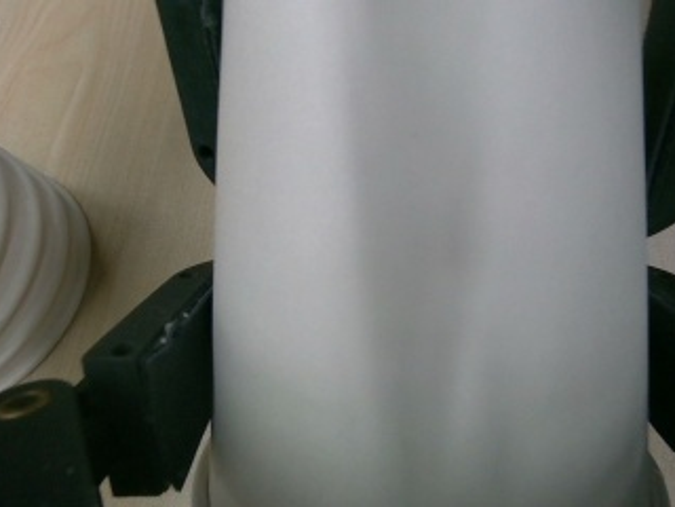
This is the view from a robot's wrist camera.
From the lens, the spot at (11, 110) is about 20 cm away.
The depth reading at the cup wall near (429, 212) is 5 cm.
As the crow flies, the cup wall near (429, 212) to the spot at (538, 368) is 2 cm.
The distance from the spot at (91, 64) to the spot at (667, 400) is 23 cm.
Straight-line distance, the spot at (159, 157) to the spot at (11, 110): 7 cm.
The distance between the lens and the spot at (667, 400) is 6 cm.
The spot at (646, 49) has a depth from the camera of 7 cm.
